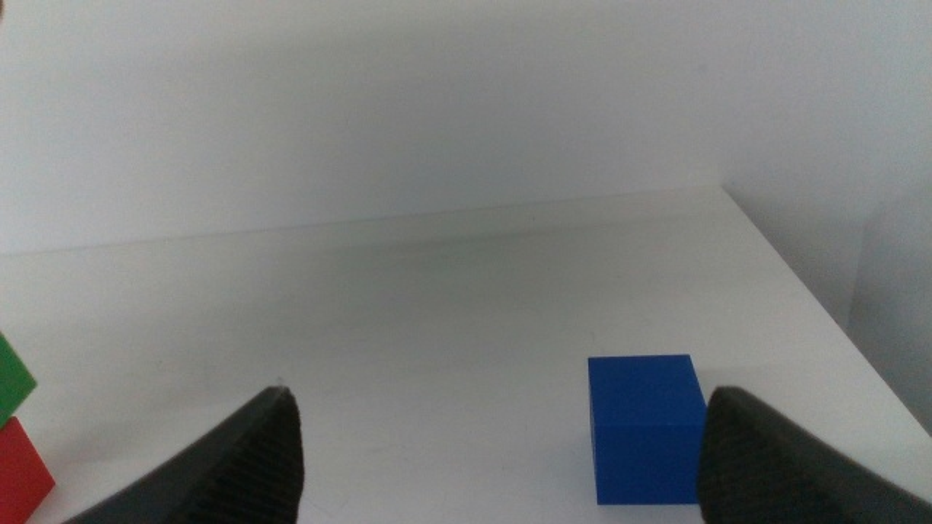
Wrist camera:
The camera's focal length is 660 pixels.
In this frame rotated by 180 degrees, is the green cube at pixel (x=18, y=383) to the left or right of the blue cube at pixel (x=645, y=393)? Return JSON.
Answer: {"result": "right"}
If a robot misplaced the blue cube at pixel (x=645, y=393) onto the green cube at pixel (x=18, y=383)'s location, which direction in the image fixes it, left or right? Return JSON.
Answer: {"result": "right"}
